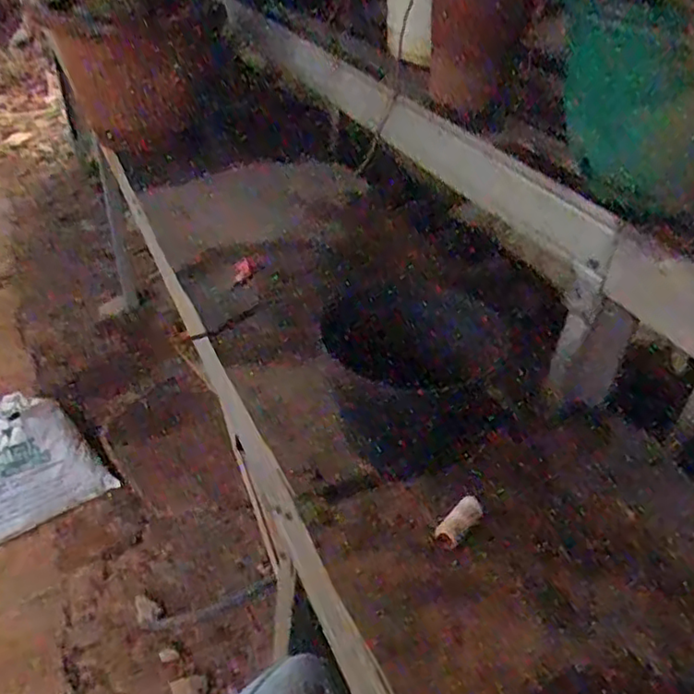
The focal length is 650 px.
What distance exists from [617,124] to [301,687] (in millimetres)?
572

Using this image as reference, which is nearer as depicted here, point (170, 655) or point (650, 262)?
point (650, 262)

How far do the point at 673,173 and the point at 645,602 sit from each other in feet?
1.236

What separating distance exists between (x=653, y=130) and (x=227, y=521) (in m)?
1.044

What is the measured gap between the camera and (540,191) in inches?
22.92

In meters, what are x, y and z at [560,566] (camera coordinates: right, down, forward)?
(0.190, 0.195, 0.576)

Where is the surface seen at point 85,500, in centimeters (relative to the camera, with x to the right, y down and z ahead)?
(-54.4, 31.9, 134.8)

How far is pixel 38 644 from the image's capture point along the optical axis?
111.5 centimetres

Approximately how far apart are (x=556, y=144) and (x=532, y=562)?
0.365 metres

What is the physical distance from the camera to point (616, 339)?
66.0 cm

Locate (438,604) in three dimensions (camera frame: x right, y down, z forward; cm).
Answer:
(7.8, 21.9, 55.1)

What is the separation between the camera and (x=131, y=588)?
118.4 centimetres

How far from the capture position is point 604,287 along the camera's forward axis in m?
0.640

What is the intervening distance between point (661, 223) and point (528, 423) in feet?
0.791

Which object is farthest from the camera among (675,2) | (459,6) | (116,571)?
(116,571)

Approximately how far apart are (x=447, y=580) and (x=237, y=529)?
840 mm

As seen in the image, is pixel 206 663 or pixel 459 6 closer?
pixel 459 6

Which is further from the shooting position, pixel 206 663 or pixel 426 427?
pixel 206 663

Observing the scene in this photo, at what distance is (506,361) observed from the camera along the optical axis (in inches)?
26.88

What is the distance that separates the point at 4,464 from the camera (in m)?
1.362

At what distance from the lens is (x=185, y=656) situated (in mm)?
1076

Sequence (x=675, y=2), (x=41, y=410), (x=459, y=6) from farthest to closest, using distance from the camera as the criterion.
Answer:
(x=41, y=410), (x=675, y=2), (x=459, y=6)

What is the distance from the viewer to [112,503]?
1.328 metres
